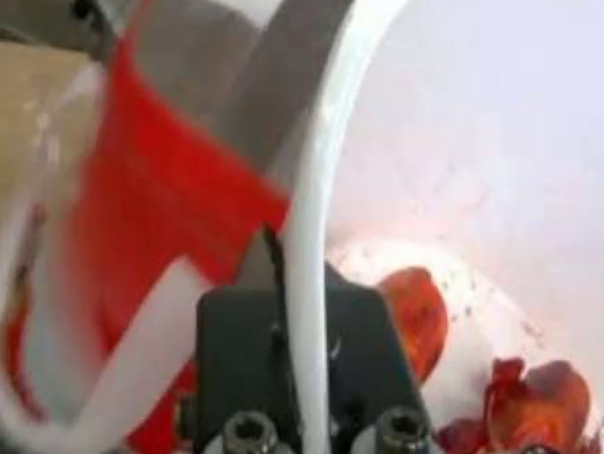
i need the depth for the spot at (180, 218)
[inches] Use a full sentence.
The spot at (180, 218) appears at a camera distance of 8.8 in.
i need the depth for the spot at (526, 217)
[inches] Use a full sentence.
The spot at (526, 217) appears at a camera distance of 9.1 in.
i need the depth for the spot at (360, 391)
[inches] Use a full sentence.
The spot at (360, 391) appears at a camera distance of 4.5 in.
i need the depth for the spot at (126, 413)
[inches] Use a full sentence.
The spot at (126, 413) appears at a camera distance of 9.1 in.
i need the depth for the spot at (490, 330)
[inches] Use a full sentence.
The spot at (490, 330) appears at a camera distance of 9.4 in.
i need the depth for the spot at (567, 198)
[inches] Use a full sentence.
The spot at (567, 198) appears at a camera distance of 9.0 in.
